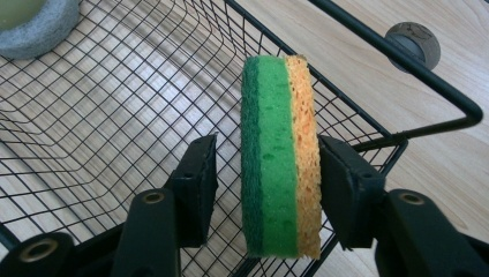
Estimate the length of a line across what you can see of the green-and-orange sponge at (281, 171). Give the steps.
True size ≈ 6.9 cm
Edge pixels: (281, 58), (281, 257)
Apparent size = 257 - 58 = 199 px
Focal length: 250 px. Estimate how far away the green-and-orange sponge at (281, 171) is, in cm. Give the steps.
Depth = focal length * true size / apparent size = 250 * 6.9 / 199 = 8.7 cm
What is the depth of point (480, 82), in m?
0.209
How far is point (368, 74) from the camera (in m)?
0.207
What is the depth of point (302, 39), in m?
0.210
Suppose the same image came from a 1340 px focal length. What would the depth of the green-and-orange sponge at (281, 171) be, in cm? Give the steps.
Depth = focal length * true size / apparent size = 1340 * 6.9 / 199 = 46.5 cm
